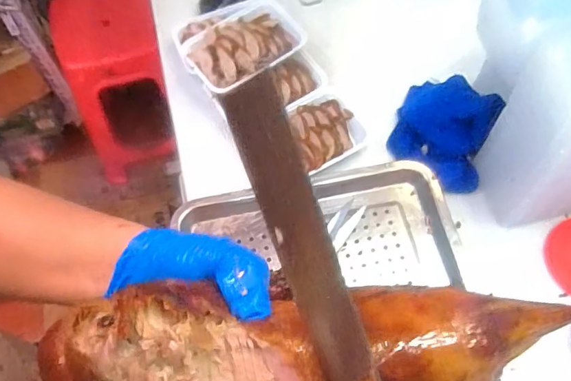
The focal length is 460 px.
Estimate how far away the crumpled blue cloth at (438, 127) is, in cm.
62.5
